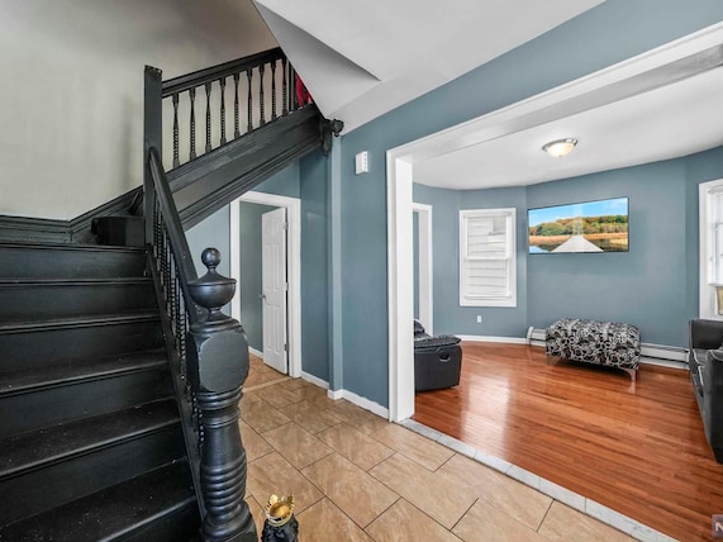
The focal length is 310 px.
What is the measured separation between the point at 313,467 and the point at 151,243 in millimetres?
1701

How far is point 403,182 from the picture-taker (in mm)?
2551

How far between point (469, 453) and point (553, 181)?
4425 mm

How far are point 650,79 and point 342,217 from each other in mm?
2250

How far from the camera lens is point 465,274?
547 centimetres

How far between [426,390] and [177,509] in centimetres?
258

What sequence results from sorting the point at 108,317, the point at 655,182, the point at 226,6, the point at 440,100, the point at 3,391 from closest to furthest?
the point at 3,391
the point at 108,317
the point at 440,100
the point at 226,6
the point at 655,182

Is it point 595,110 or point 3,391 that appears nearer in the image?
point 3,391

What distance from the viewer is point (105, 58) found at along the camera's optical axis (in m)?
2.67

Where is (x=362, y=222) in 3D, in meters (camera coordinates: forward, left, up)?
(2.83, -0.01, 0.44)

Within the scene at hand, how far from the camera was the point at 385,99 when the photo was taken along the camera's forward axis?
2.41 meters

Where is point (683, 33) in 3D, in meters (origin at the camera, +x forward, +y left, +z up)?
(1.29, -1.35, 1.00)

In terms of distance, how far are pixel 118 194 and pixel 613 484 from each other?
165 inches

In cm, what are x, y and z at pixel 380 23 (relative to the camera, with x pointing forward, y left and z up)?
(175, -11, 139)

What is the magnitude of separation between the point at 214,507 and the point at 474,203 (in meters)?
5.42

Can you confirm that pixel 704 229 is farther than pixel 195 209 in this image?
Yes

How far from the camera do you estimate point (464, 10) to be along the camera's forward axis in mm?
1626

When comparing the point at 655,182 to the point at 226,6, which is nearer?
the point at 226,6

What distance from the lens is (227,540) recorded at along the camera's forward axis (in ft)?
3.06

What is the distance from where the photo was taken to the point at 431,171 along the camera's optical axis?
441cm

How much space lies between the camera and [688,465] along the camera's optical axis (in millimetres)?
1960

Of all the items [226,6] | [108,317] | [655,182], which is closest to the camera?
[108,317]

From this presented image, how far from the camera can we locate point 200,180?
2327 mm
